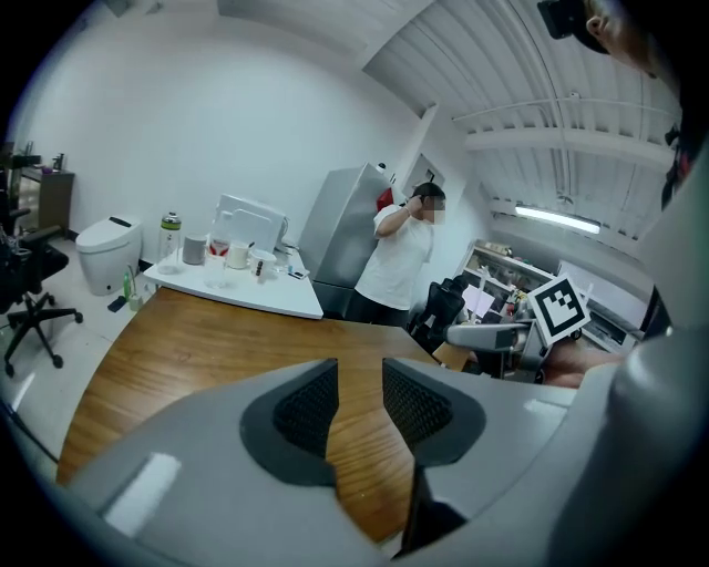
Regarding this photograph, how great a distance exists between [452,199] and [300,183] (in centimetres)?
183.9

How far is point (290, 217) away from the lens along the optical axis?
4.317 ft

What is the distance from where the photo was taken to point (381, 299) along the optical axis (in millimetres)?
1070

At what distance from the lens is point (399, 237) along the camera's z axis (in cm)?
100.6

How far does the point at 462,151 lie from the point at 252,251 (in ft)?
8.557

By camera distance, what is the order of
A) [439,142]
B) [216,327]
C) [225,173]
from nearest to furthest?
[216,327] → [225,173] → [439,142]

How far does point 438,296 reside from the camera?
6.274ft

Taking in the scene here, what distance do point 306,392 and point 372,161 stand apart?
179.9cm

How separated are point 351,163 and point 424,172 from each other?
2.642 ft

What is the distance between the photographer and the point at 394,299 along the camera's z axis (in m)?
1.083

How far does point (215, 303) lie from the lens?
394 millimetres

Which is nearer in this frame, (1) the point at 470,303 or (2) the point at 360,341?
(2) the point at 360,341

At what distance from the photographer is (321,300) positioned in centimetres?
119.0

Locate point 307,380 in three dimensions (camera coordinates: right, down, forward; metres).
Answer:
(-0.027, 0.054, 0.082)

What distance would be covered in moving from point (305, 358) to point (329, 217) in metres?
0.930

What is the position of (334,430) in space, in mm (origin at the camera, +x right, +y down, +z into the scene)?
(-43, 283, 255)

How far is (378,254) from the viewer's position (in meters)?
1.074

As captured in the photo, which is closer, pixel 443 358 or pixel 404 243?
pixel 443 358

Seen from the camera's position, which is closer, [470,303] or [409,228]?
[409,228]

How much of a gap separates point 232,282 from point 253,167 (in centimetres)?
111.4

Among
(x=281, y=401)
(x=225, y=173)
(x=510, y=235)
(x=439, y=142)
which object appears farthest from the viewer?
(x=510, y=235)

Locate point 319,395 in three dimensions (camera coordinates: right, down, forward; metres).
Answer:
(-0.022, 0.069, 0.088)

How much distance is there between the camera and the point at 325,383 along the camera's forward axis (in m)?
0.094
